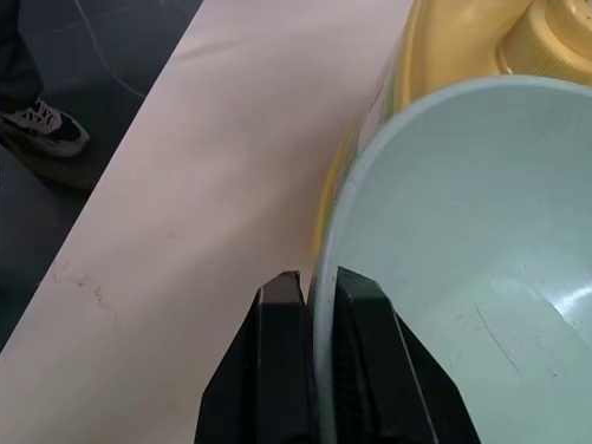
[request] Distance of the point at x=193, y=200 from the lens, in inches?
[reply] 10.2 inches
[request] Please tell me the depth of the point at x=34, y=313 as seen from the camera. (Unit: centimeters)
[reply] 21.2 centimeters
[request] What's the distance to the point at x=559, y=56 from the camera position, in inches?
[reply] 4.6 inches
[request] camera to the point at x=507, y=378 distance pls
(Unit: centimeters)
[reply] 13.3 centimeters
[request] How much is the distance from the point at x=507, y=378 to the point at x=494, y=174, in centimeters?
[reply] 5.9 centimeters
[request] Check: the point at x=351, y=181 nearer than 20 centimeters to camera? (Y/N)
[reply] Y
